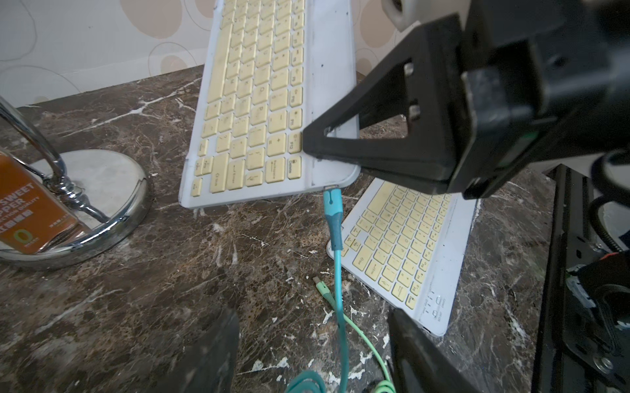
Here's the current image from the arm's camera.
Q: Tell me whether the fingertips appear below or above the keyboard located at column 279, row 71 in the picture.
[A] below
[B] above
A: A
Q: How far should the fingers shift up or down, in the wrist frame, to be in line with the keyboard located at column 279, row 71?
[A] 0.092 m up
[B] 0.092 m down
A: A
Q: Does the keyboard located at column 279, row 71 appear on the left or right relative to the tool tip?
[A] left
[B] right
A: A
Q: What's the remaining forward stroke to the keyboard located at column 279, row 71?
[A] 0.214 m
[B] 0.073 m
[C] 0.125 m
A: C
